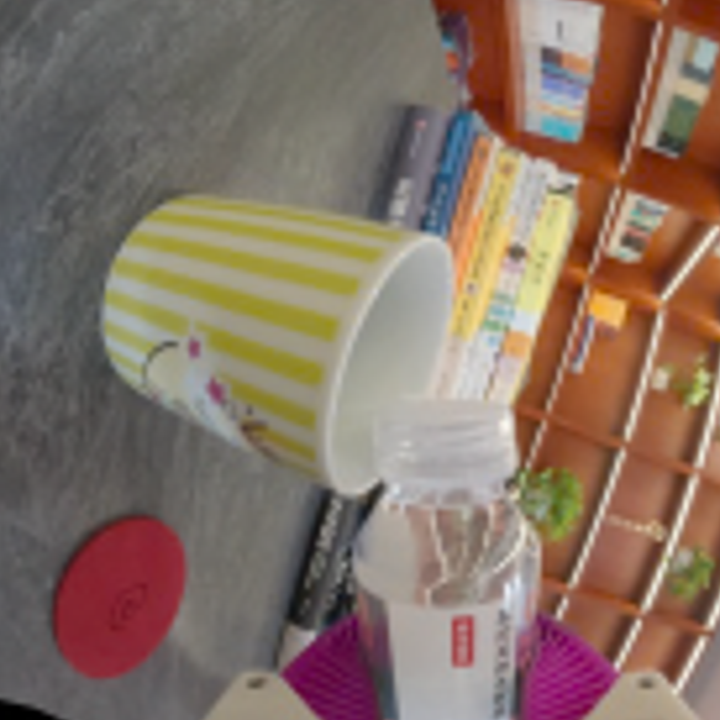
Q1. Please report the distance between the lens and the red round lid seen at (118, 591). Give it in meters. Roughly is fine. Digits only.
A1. 0.16

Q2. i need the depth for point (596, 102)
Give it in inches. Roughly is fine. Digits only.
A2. 53

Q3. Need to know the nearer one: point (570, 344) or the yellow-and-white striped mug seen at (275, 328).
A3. yellow-and-white striped mug seen at (275, 328)

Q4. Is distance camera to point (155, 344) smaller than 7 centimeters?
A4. no

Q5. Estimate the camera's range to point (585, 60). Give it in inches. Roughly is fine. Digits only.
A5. 42

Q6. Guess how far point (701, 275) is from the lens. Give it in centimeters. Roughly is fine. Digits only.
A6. 196

